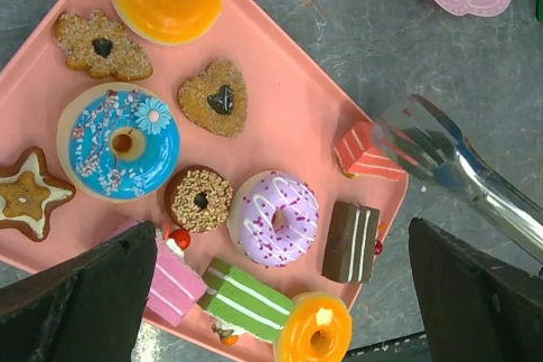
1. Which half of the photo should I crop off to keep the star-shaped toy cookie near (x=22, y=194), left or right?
Right.
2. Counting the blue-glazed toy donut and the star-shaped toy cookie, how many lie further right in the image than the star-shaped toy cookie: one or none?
One.
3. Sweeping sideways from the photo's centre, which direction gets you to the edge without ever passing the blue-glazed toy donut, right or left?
Right.
